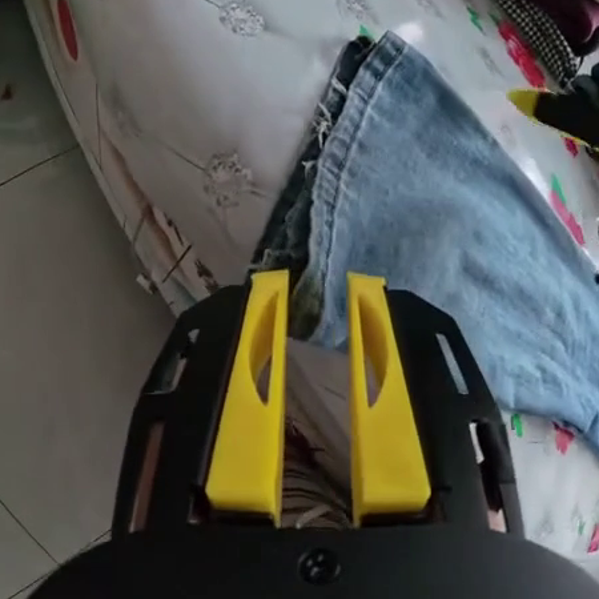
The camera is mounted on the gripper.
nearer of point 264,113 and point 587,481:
point 264,113
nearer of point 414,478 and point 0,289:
point 414,478
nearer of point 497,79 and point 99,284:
point 497,79
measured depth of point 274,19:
22 cm
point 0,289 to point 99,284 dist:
24 cm
